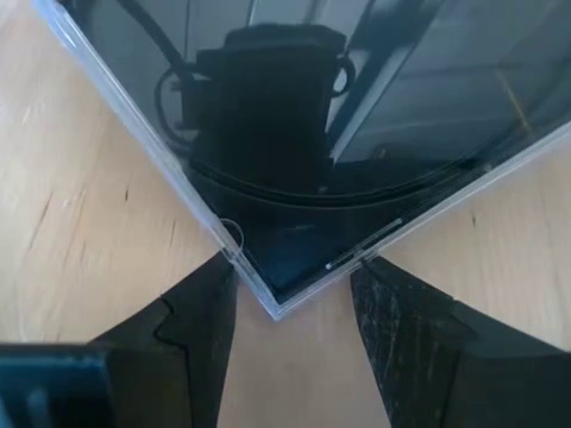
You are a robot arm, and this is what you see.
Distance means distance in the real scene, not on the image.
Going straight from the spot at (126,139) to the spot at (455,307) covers 10.2 cm.
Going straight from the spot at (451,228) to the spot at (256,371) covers 6.8 cm.
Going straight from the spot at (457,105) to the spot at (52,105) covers 12.1 cm.
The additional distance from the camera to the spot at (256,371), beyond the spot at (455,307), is 2.3 cm.
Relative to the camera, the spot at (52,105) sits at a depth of 12.1 cm.
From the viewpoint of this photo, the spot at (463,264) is 11.1 cm away.
